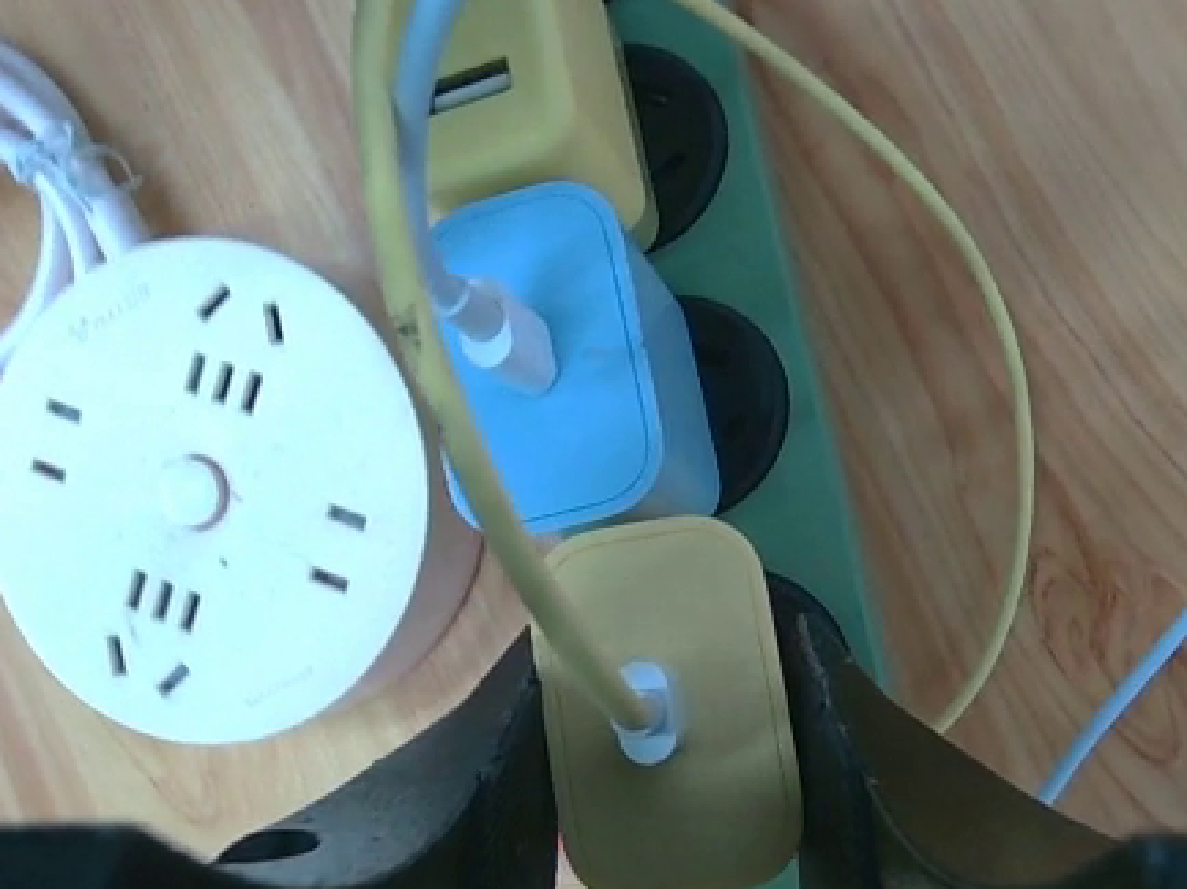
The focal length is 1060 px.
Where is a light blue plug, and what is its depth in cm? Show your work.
Location: (611, 447)
Edges: (528, 187), (612, 521)
Size in the image = sqrt((612 - 528)**2 + (521 - 187)**2) = 344 px
Actual size ~ 4.1 cm
Depth = focal length * actual size / size in the image = 1060 * 4.1 / 344 = 12.6 cm
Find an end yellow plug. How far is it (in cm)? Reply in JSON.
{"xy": [690, 827], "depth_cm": 11.1}
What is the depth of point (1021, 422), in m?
0.204
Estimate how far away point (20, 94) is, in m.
0.223
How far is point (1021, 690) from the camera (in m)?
0.206
